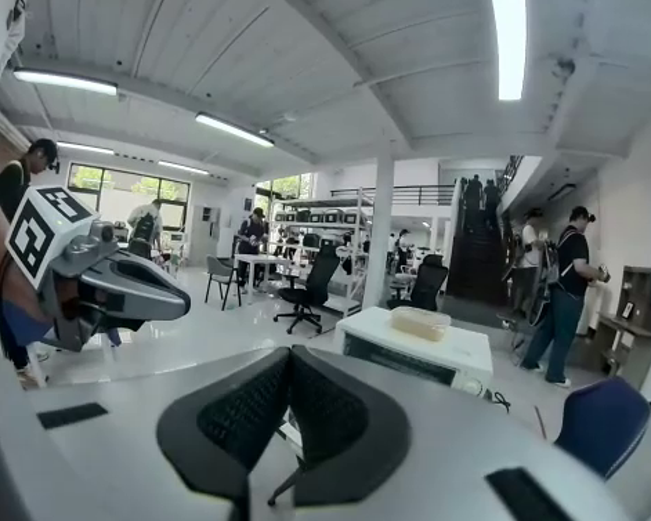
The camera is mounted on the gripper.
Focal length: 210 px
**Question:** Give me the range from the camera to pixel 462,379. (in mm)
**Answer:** Somewhere near 431mm.

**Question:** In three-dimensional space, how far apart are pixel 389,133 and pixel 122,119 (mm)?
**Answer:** About 4578mm, straight-line.

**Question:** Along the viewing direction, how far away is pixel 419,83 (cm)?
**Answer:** About 178.8cm from the camera.

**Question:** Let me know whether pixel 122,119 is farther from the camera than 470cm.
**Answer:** no

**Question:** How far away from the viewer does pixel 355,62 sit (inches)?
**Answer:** 59.3in, roughly.

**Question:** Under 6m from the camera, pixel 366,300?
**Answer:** yes

